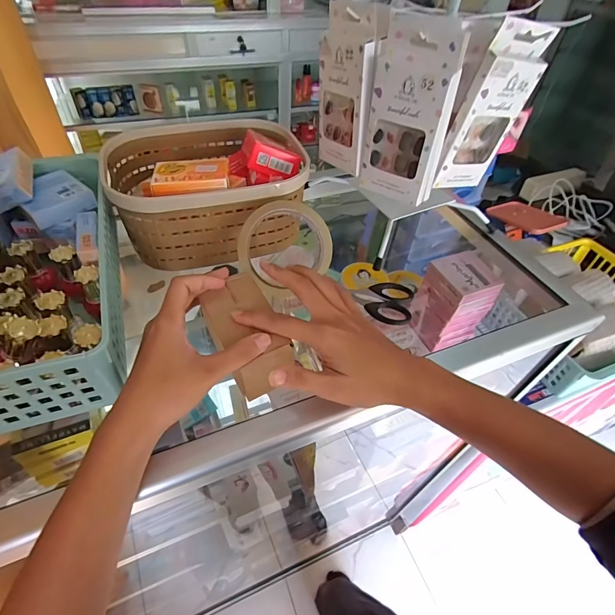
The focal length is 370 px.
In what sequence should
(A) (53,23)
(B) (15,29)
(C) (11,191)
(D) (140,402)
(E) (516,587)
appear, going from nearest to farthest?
(D) (140,402), (C) (11,191), (E) (516,587), (B) (15,29), (A) (53,23)

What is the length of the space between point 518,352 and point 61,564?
578mm

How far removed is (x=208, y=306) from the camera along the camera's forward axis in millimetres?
327

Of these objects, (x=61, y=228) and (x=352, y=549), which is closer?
(x=61, y=228)

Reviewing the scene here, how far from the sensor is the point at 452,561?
1.053 metres

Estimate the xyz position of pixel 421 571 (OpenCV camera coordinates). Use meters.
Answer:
(0.338, 0.787, 1.087)

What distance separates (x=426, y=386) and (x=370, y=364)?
1.90 inches

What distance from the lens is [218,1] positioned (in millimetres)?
1534

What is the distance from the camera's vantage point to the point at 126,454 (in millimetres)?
249

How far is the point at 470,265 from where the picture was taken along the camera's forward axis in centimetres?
54.3

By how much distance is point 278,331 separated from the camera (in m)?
0.304

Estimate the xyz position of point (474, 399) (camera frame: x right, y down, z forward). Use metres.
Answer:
(0.136, 0.075, 0.304)

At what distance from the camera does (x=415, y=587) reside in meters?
1.084

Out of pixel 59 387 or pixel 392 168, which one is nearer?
pixel 59 387

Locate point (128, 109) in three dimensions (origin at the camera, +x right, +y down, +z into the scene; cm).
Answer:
(-71.7, -78.8, 150.2)

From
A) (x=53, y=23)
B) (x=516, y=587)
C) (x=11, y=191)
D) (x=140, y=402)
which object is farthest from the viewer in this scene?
(x=53, y=23)

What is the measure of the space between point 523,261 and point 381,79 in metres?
0.287

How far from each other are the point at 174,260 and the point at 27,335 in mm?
167

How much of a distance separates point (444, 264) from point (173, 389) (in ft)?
1.384

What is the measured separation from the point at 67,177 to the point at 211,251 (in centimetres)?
16.7

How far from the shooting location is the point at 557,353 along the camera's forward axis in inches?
18.04

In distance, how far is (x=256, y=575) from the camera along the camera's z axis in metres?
0.918

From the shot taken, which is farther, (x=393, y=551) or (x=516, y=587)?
(x=393, y=551)
